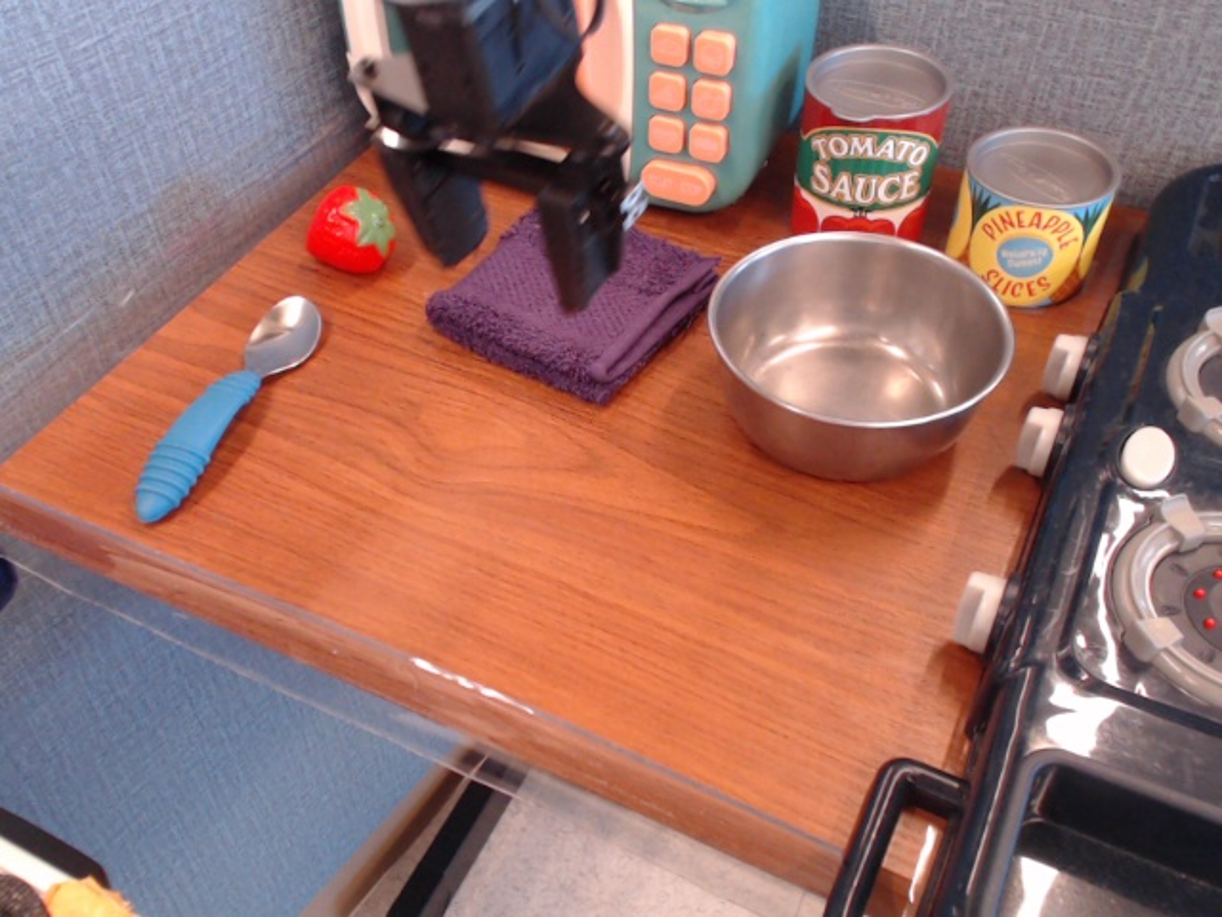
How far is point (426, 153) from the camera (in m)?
0.371
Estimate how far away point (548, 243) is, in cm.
35.2
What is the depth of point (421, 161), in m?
0.367
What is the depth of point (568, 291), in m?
0.367
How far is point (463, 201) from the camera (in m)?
0.395
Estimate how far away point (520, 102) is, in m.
0.337
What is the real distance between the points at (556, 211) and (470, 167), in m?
0.043
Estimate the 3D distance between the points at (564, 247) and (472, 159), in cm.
4.3
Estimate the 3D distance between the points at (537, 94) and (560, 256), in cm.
4.8
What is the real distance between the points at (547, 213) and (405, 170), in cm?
5.7
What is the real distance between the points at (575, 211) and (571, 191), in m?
0.006
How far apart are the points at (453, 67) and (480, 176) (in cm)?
4.6
